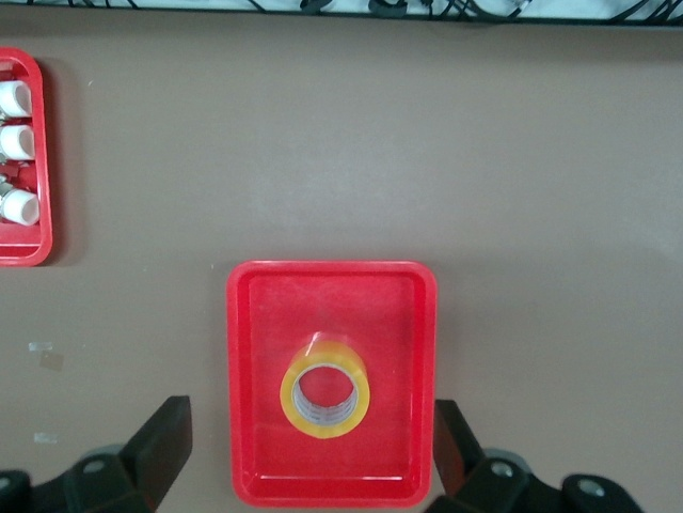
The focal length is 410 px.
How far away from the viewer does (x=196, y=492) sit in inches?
22.79

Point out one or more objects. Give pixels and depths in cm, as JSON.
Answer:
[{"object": "tape", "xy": [291, 401], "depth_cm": 51.3}, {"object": "tray", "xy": [255, 322], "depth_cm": 55.3}]

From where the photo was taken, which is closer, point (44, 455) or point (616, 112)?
point (616, 112)

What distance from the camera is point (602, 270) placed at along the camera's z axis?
543 millimetres

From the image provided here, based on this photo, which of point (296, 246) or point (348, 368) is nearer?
point (348, 368)

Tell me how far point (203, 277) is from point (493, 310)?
389mm

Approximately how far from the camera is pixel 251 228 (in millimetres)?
541

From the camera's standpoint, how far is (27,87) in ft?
1.648

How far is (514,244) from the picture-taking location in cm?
54.0

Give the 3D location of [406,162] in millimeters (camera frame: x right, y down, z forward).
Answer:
(80, -122, 531)

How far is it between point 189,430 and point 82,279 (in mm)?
495

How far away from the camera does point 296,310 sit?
1.809 ft

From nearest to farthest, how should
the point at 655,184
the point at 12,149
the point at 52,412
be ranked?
the point at 12,149, the point at 655,184, the point at 52,412

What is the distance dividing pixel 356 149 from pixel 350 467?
43.5 centimetres

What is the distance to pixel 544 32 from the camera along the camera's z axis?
1.684 ft

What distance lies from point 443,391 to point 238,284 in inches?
12.18

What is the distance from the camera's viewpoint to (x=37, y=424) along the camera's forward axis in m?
0.570

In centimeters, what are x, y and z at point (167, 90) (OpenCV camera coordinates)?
(-22.6, -21.4, 52.4)
